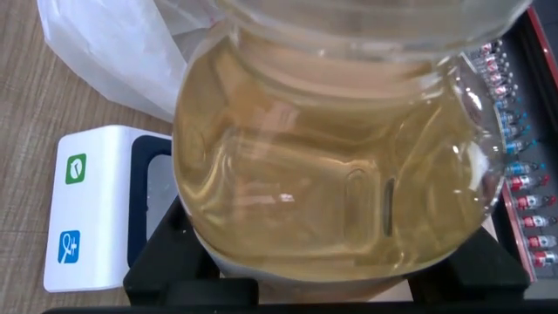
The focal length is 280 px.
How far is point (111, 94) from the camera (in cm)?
21.4
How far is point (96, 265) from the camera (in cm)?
15.8
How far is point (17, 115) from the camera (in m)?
0.175
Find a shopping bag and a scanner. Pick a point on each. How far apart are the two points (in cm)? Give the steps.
Shopping bag: at (114, 52), depth ≈ 17.5 cm
Scanner: at (99, 209), depth ≈ 16.8 cm
Gap in the image plane ≈ 9.7 cm
Depth gap = 17.5 - 16.8 = 0.7 cm
Distance = sqrt(gap in the image plane^2 + depth gap^2) = sqrt(9.7^2 + 0.7^2) = 9.7 cm
